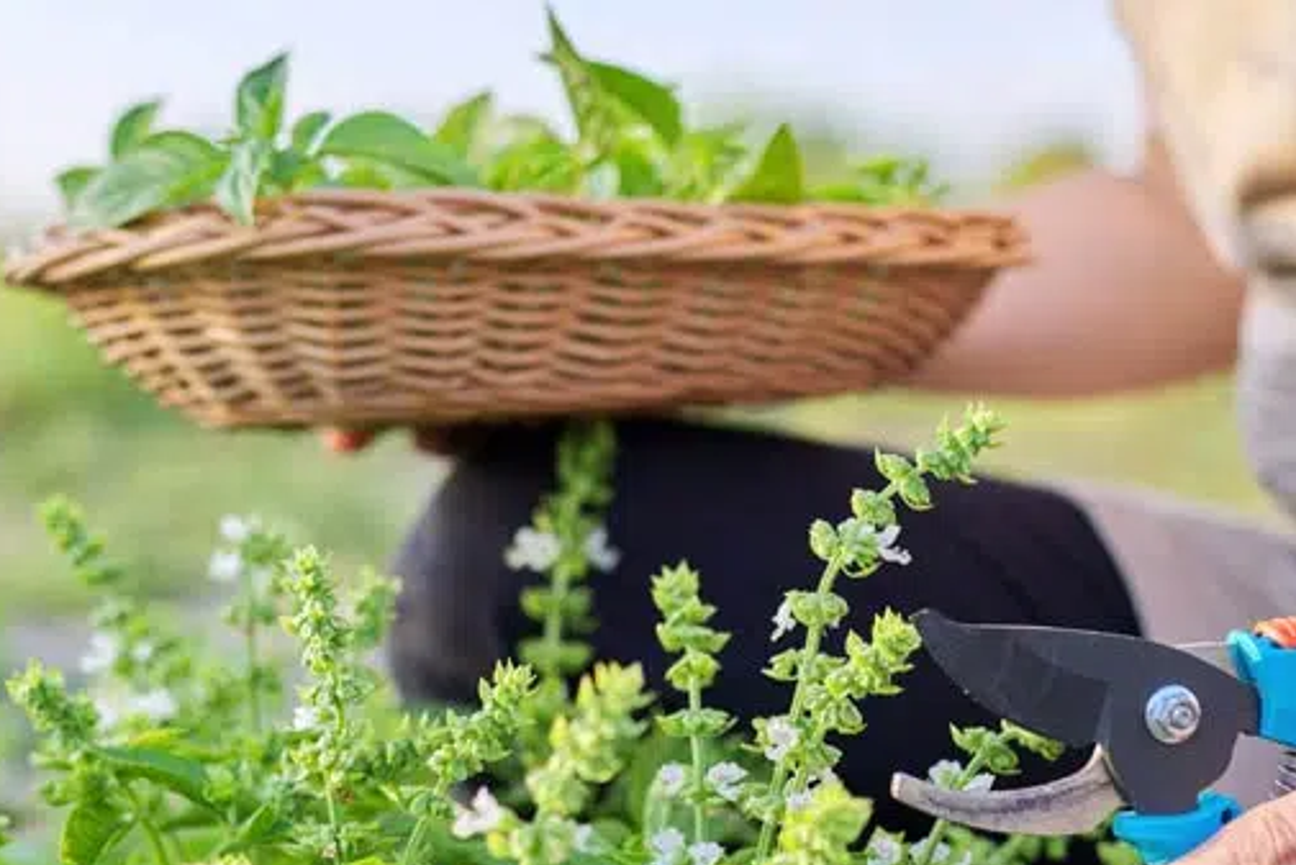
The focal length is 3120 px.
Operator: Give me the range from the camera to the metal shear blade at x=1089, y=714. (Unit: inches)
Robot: 29.3 inches.
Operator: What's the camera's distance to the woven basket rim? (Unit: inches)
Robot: 35.8 inches.
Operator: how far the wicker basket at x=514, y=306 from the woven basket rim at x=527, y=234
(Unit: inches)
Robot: 1.4 inches.
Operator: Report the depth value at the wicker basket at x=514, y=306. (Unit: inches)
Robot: 37.0 inches.
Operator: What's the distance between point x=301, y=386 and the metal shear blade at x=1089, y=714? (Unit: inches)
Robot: 12.8 inches.
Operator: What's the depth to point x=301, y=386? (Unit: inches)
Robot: 38.1 inches.
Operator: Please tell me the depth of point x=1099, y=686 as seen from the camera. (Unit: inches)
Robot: 29.3 inches.
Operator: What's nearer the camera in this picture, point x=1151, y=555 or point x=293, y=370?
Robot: Point x=293, y=370.
